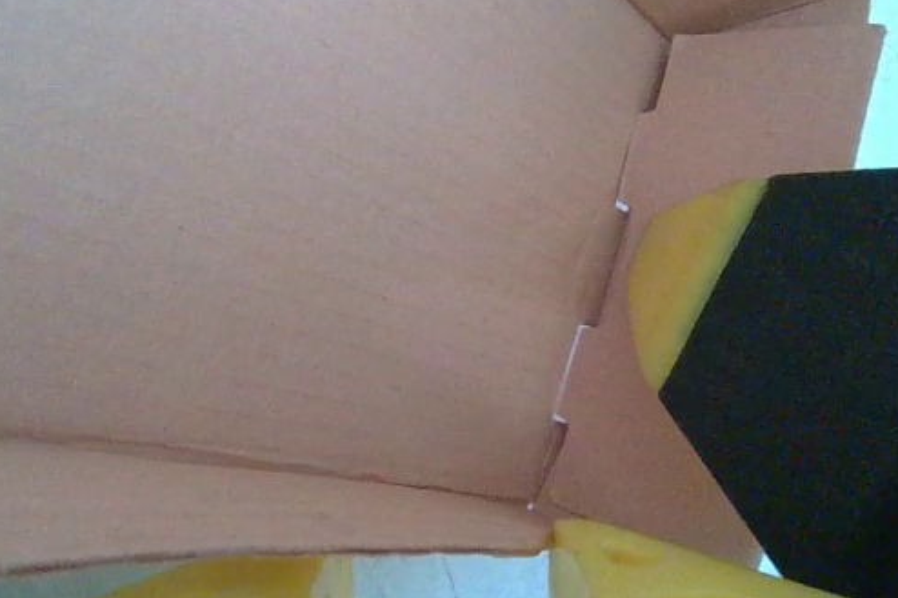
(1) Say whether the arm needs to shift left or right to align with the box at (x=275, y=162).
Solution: left
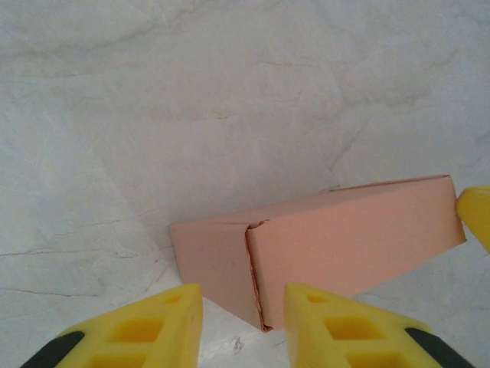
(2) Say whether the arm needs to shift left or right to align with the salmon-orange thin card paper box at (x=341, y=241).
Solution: right
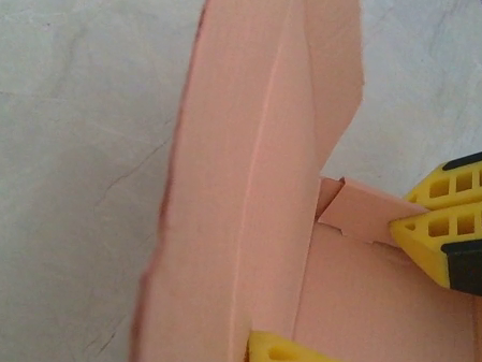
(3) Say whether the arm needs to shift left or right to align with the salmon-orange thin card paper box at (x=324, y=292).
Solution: right
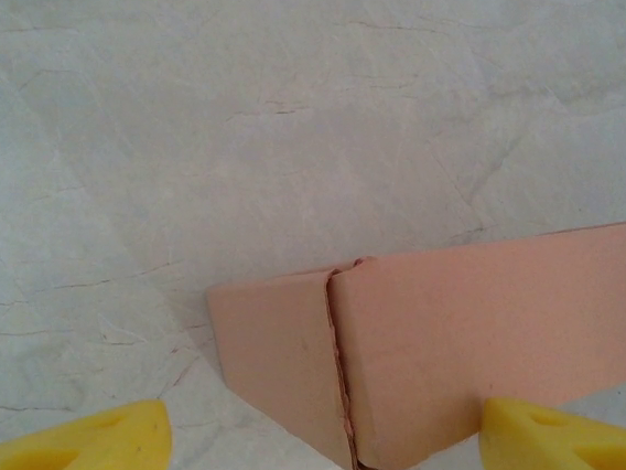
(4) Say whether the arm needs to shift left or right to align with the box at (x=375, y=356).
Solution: right
